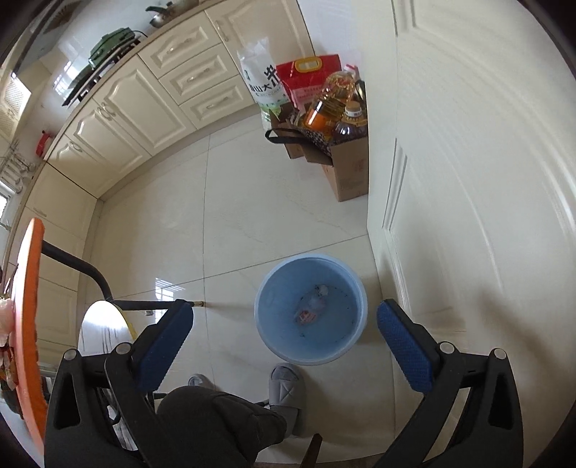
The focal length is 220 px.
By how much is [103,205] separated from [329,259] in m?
2.103

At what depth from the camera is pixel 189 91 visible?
3.289 feet

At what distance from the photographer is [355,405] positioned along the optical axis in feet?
1.776

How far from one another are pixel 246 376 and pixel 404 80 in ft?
2.939

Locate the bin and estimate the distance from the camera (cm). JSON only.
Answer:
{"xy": [266, 324], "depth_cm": 51.4}

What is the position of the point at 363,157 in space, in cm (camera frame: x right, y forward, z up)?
(25.5, 63.8, 25.1)

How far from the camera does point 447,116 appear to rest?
114 millimetres

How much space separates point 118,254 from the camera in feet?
3.940

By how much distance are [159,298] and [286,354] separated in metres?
0.792

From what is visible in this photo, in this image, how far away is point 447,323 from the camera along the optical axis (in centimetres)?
19.5

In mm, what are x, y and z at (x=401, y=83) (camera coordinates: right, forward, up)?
(122, 162, 157)

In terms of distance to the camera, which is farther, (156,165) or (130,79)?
(156,165)

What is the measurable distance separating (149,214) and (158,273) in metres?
0.432

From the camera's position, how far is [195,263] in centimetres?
95.9

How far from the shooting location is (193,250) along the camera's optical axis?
0.990 m

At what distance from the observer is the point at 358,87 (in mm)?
541

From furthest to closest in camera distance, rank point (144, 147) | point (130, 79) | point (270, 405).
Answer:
point (144, 147), point (130, 79), point (270, 405)

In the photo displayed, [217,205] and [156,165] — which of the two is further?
[156,165]

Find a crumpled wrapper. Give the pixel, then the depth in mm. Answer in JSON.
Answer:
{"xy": [311, 306], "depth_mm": 679}
